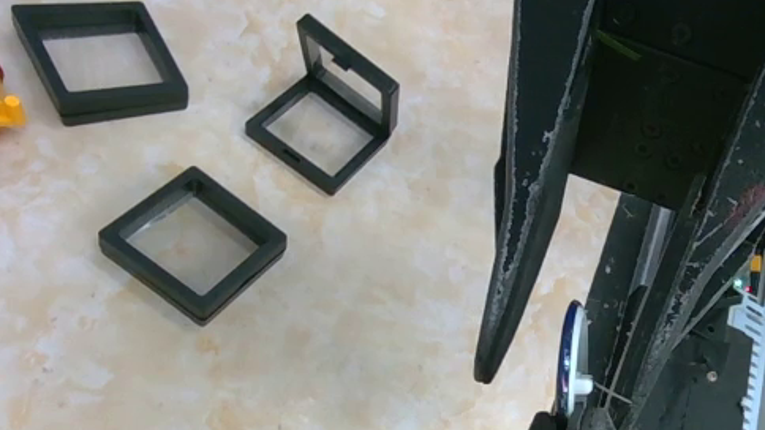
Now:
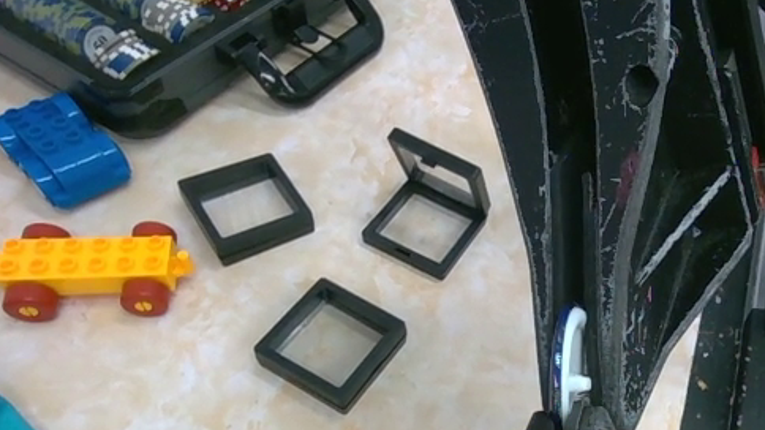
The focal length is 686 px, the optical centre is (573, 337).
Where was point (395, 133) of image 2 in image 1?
[307, 20]
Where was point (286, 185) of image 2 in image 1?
[158, 46]
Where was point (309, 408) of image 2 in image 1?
[158, 313]
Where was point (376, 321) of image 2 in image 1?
[254, 229]
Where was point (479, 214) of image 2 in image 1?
[382, 132]
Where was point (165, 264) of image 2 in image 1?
out of view
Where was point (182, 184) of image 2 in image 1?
[17, 10]
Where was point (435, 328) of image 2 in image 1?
[317, 247]
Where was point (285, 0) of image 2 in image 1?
out of view
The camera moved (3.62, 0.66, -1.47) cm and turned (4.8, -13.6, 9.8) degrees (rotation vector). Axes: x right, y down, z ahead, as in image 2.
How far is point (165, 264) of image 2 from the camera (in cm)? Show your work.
Same point in image 1: out of view, so can't triangulate
Depth by eye ≈ 43.8 cm
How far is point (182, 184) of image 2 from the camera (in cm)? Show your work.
Same point in image 1: (17, 10)
Lens distortion: too large to triangulate
Depth by eye ≈ 48.1 cm
